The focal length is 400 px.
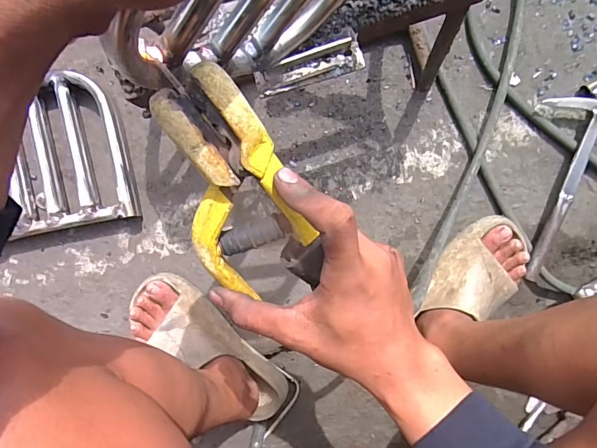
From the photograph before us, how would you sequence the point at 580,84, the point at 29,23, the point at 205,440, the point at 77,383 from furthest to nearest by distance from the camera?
the point at 205,440 → the point at 580,84 → the point at 77,383 → the point at 29,23

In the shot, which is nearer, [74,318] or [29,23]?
[29,23]

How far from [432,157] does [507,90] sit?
14.8 centimetres

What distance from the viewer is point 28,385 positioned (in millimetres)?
192

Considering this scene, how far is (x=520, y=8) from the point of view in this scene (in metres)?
0.611

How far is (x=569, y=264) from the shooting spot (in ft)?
2.248

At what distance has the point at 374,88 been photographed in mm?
638

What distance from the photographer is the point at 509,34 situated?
2.046ft

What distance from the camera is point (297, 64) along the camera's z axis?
39.2 cm

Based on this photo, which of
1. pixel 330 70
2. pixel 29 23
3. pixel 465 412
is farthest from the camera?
pixel 330 70

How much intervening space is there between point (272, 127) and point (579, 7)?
0.519 metres

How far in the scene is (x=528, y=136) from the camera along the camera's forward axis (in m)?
0.632

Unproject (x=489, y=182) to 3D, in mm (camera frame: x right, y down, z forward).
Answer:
(302, -66, 630)

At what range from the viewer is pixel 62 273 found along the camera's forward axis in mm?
655

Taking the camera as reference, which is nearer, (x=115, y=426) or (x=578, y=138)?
(x=115, y=426)

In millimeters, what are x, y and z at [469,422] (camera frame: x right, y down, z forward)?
(106, 123, 247)

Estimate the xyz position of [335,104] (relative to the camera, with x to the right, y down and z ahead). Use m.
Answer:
(0.060, -0.192, 0.638)

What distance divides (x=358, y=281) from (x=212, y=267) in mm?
96

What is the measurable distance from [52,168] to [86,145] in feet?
0.208

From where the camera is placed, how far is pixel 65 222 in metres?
0.611

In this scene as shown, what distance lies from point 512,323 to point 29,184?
720 mm

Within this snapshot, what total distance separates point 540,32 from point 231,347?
69.3 cm
